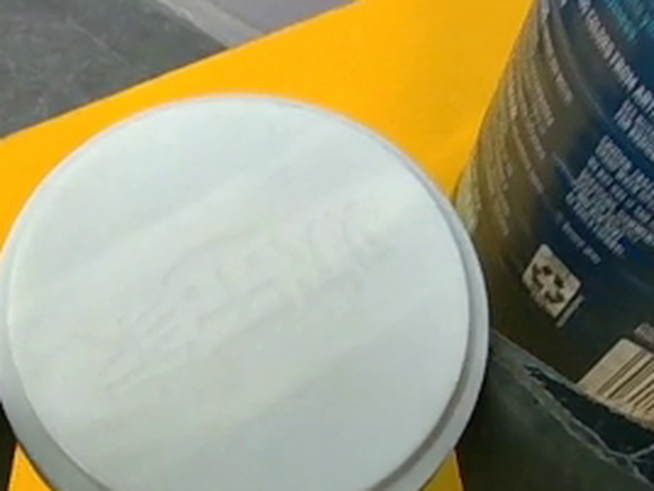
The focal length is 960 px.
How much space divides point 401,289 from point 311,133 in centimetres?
2.6

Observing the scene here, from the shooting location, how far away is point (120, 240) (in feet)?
0.408

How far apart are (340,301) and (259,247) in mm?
13

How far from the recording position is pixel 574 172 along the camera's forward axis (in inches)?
5.63

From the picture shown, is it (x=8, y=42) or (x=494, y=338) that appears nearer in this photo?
(x=494, y=338)

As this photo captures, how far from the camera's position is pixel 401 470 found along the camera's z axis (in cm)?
11.6

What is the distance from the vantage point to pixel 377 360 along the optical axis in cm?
12.0

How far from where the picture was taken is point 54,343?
4.62 inches

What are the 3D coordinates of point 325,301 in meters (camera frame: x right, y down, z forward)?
(0.000, 0.007, 0.123)

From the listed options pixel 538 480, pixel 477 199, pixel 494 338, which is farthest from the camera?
pixel 477 199

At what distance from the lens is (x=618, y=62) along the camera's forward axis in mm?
124

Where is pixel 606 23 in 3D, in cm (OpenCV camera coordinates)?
(3.5, -2.8, 12.4)

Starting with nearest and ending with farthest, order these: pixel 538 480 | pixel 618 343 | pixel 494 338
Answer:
pixel 538 480 → pixel 494 338 → pixel 618 343

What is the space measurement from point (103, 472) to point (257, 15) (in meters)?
0.574

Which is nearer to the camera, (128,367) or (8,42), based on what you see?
(128,367)

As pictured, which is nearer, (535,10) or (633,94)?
(633,94)

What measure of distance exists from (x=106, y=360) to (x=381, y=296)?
1.42 inches

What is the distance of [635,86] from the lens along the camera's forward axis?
0.122m

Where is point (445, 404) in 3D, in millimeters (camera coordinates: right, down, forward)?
(14, 19, 119)

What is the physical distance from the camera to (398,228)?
0.424ft

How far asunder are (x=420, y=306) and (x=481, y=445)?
24mm

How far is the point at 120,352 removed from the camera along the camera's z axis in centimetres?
11.8

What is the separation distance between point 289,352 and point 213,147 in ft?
0.104
